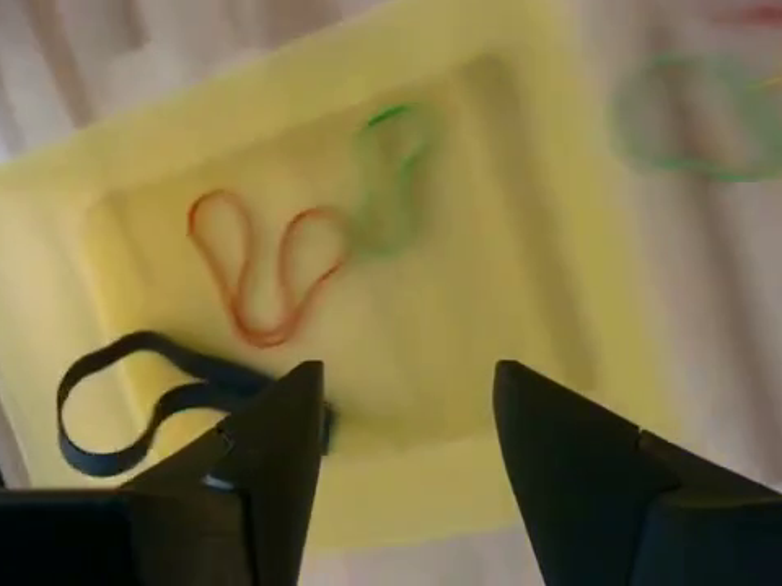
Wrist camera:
How much more forward travel do the fingers need to be level with the yellow bin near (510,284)?
1) 27 centimeters
2) 14 centimeters
2
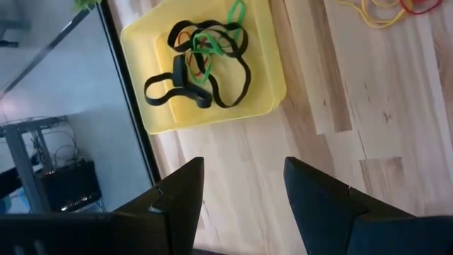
How much more forward travel do the fingers need to be level with the yellow bin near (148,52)?
1) 22 centimeters
2) 36 centimeters
2
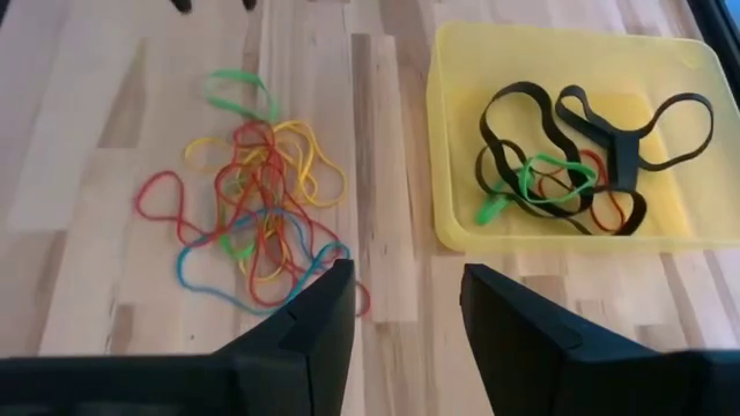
How much more forward travel do the fingers need to be level with the yellow bin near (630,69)?
1) 29 centimeters
2) 55 centimeters
3) 206 centimeters
4) 107 centimeters
1
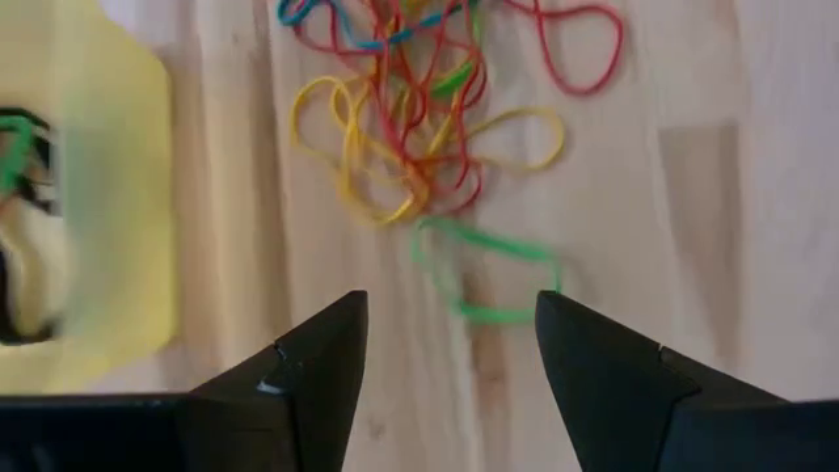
How much more forward travel do the fingers need to be level with the yellow bin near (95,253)?
1) 4 centimeters
2) 8 centimeters
2
